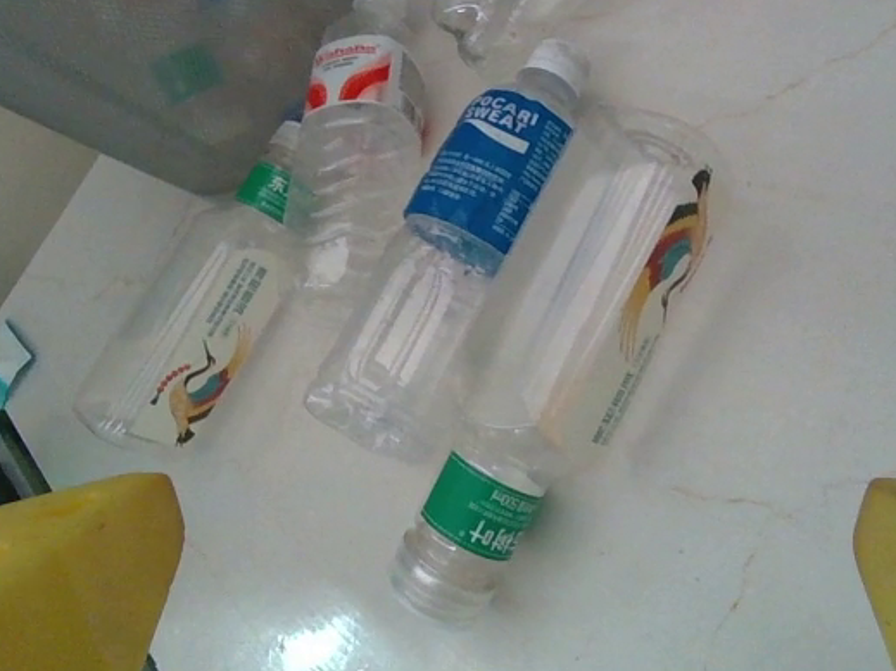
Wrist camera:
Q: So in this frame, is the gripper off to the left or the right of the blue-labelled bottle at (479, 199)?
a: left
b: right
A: b
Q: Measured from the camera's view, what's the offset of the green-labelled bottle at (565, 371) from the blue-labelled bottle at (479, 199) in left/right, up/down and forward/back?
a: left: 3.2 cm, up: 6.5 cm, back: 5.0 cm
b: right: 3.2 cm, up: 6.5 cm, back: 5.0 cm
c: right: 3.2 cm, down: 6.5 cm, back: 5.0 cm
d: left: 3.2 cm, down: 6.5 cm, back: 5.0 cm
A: c
